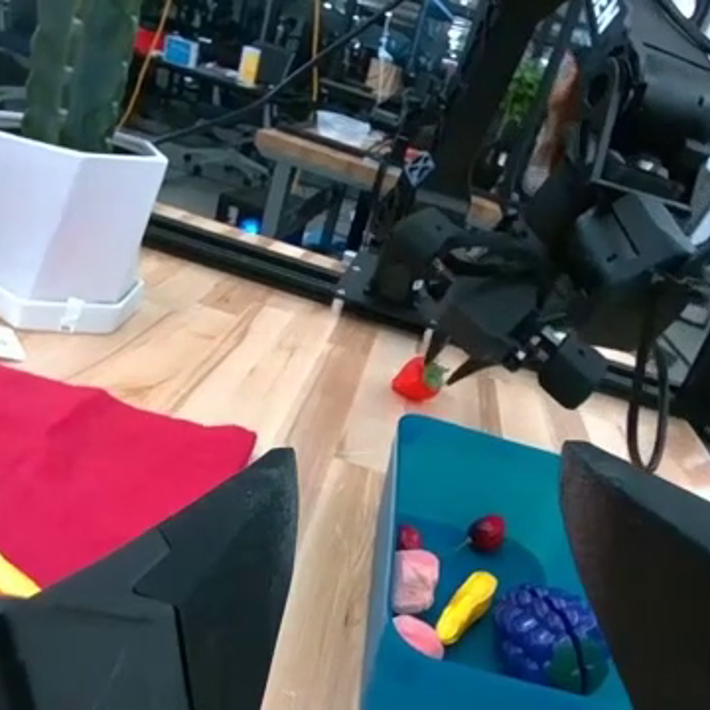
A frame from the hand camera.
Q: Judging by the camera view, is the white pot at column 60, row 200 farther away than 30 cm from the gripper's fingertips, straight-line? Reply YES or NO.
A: YES
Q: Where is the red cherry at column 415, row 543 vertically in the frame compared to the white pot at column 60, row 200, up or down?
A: down
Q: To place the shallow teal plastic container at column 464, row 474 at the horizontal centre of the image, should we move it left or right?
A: left
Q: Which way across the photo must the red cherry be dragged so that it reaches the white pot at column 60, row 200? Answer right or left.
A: left
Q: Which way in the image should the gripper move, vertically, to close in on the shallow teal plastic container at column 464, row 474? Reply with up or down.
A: down
